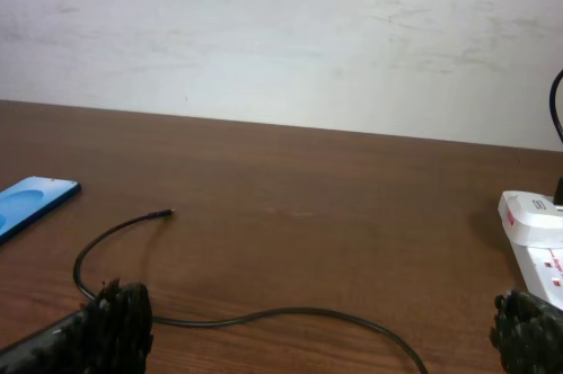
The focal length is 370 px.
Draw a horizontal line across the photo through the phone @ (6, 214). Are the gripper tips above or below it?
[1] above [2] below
2
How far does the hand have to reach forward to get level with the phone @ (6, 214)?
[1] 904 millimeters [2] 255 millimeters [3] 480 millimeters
2
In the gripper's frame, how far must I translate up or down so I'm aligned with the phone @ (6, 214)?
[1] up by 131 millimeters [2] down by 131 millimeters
2
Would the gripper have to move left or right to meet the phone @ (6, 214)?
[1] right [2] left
2
